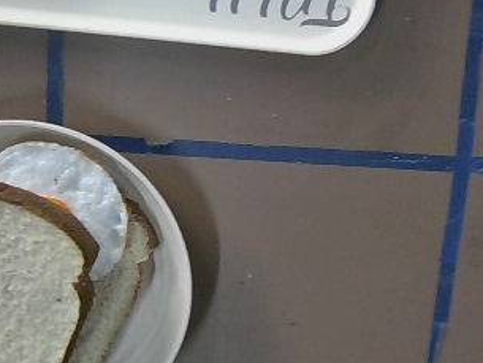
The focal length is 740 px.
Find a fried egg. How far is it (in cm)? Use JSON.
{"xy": [59, 173], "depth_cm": 42.1}
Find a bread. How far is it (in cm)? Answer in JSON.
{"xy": [0, 295], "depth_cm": 41.9}
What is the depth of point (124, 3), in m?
0.422
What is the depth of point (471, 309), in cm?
45.6
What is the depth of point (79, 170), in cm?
42.1
